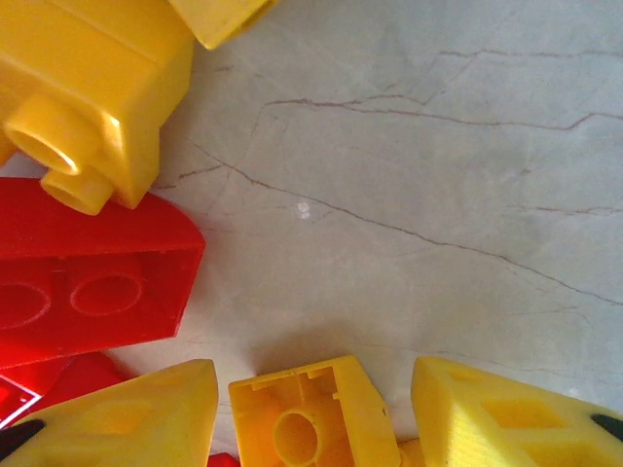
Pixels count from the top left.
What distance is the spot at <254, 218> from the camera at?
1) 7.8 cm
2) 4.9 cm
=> 1
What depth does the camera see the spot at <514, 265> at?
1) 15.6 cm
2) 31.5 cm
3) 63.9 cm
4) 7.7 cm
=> 4
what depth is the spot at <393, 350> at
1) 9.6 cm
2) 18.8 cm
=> 1
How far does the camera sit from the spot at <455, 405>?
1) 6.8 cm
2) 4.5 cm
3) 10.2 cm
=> 1
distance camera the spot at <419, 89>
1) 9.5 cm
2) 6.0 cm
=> 2
